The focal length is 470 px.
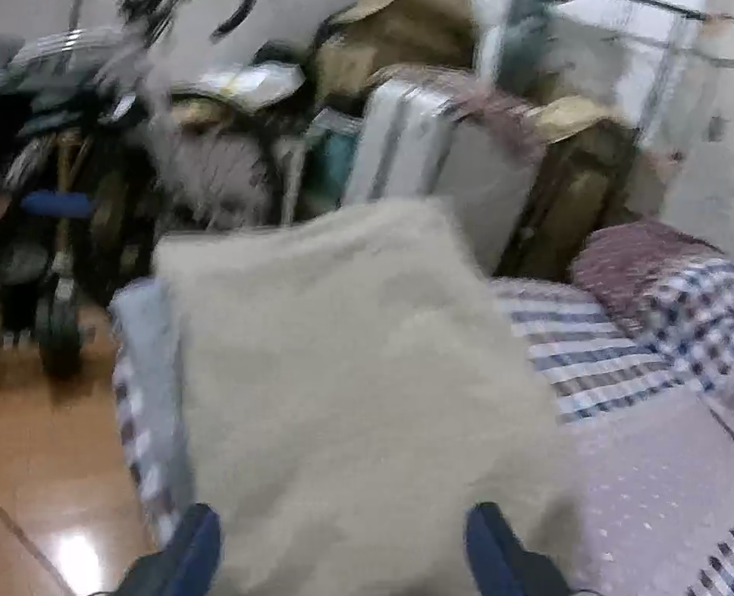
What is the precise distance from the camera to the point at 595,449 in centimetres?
47.7

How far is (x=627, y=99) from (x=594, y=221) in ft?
1.636

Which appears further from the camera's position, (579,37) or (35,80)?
(579,37)

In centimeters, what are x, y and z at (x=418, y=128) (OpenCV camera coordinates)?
(12.9, -42.4, 109.5)

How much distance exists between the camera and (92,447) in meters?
0.864

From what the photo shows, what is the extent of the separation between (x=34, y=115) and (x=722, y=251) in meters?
1.462

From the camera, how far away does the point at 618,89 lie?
1.343 meters

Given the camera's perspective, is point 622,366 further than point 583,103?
No

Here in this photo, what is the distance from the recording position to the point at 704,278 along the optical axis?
2.618ft

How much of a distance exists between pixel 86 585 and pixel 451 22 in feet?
5.614

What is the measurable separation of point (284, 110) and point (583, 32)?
1065 millimetres

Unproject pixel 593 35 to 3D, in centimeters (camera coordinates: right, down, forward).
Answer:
(78.2, -96.3, 130.4)

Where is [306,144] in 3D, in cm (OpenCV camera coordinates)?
(-18.0, -48.3, 138.3)

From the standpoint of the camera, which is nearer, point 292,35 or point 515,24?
point 515,24

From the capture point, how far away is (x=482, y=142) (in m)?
1.061

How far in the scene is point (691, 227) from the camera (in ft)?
3.974

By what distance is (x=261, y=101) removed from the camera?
120.4 centimetres

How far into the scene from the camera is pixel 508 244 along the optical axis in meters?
1.367

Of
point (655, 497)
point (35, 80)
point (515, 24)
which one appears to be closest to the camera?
point (35, 80)

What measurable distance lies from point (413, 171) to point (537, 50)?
621 mm

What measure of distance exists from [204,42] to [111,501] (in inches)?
52.76

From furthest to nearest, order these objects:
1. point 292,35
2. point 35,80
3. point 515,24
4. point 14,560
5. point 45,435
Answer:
1. point 292,35
2. point 515,24
3. point 45,435
4. point 14,560
5. point 35,80

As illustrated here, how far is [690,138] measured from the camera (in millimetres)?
1183
